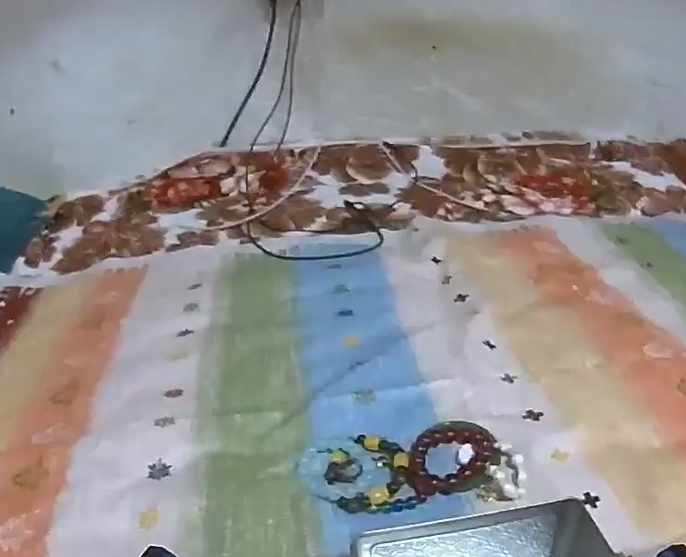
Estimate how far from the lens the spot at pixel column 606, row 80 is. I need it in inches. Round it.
That's 44 inches.

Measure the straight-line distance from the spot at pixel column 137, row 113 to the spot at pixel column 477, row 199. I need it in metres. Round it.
Around 0.69 metres, point to point.

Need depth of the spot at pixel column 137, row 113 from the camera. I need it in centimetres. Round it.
It's roughly 107 centimetres from the lens.

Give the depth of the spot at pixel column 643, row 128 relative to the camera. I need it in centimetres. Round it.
117 centimetres, roughly.

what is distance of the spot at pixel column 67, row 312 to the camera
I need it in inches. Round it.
Estimated at 29 inches.

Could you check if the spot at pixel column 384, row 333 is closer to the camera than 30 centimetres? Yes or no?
no

